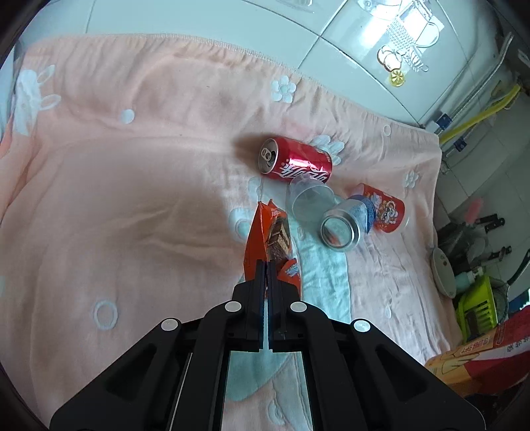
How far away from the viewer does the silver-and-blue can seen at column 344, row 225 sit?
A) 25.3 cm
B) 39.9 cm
A
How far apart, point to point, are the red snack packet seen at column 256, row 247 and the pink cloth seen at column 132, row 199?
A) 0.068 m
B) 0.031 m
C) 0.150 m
C
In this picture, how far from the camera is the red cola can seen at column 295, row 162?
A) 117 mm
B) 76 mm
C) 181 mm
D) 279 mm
D
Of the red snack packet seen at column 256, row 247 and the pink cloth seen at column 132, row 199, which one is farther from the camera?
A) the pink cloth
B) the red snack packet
A
